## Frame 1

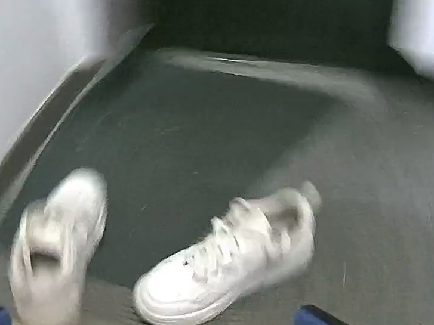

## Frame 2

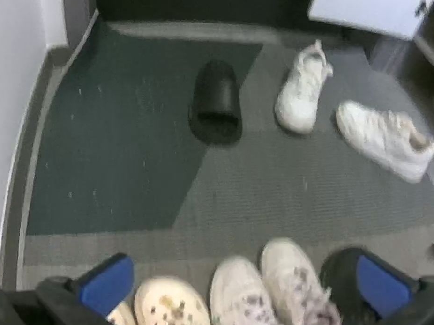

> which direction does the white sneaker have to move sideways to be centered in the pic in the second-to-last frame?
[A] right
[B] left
[A] right
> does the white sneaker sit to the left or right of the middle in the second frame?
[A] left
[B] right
[B] right
